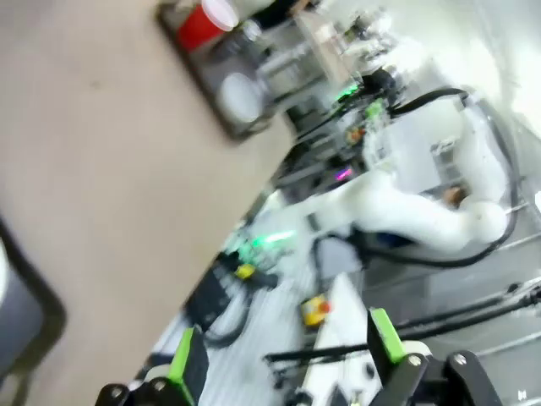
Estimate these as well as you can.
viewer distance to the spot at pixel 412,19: 290.5 cm
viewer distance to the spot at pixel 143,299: 40.9 cm
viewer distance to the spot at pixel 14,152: 27.5 cm
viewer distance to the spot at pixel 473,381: 6.8 cm
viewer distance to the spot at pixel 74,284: 32.5 cm
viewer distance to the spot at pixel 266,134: 78.8 cm
